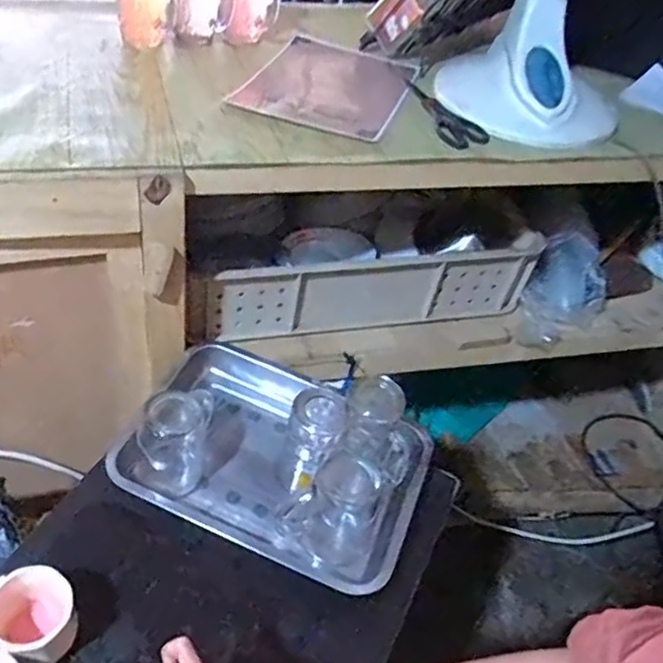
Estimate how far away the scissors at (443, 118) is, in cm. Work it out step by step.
Opposite edges: (404, 82), (489, 141)
Actual size across the line of sight ≈ 14.9 cm
Size in the image = √((489 − 404)² + (141 − 82)²) = 103 px
Focal length ≈ 630 px
Depth = focal length × actual size ÷ size in the image = 630 × 14.9 ÷ 103 = 91.1 cm
